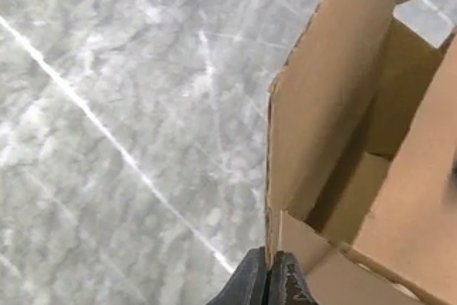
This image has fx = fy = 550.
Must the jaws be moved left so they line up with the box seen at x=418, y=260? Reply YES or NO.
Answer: NO.
